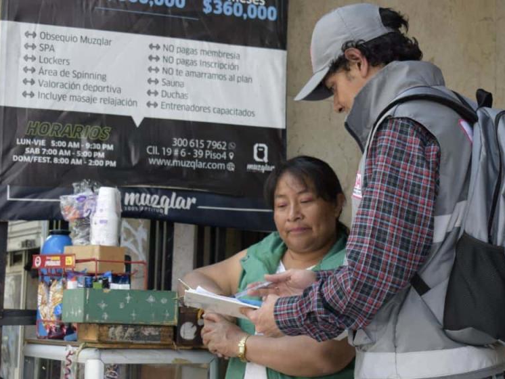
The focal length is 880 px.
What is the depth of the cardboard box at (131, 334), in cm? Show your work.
Edge pixels: (77, 333), (173, 335)
True size ≈ 33.7 cm
Apparent size = sqrt((173 - 77)^2 + (335 - 333)^2) = 96 px
Distance from the camera = focal length * true size / apparent size = 880 * 33.7 / 96 = 308.9 cm
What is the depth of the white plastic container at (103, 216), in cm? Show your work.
Edge pixels: (108, 186), (104, 246)
True size ≈ 22.9 cm
Apparent size = sqrt((108 - 104)^2 + (246 - 186)^2) = 60 px
Distance from the camera = focal length * true size / apparent size = 880 * 22.9 / 60 = 335.9 cm
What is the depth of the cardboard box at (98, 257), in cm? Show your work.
Edge pixels: (63, 252), (125, 254)
True size ≈ 22.8 cm
Apparent size = sqrt((125 - 63)^2 + (254 - 252)^2) = 62 px
Distance from the camera = focal length * true size / apparent size = 880 * 22.8 / 62 = 323.6 cm
